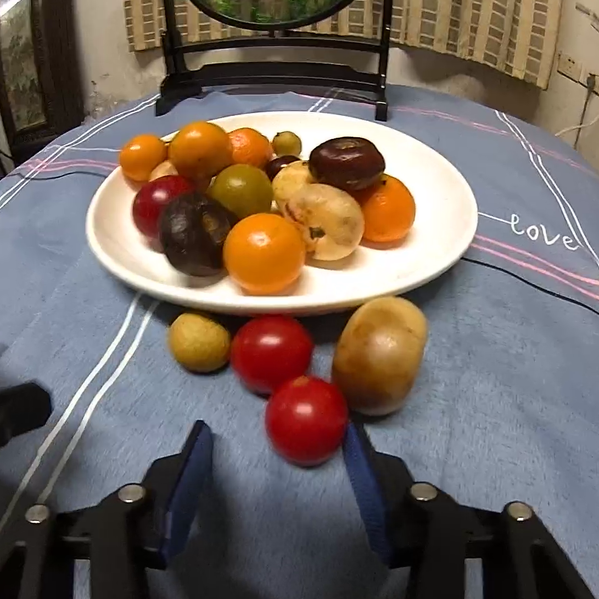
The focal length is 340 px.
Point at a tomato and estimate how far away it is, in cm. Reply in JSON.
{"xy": [271, 353], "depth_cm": 12.5}
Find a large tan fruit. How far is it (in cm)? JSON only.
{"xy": [379, 354], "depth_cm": 10.6}
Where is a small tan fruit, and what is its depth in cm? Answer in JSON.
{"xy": [198, 341], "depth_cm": 13.5}
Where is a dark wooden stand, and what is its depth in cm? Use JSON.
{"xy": [273, 77], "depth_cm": 40.9}
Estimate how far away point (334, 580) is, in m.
0.094
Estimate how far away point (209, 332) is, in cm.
13.7
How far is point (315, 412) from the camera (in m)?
0.107
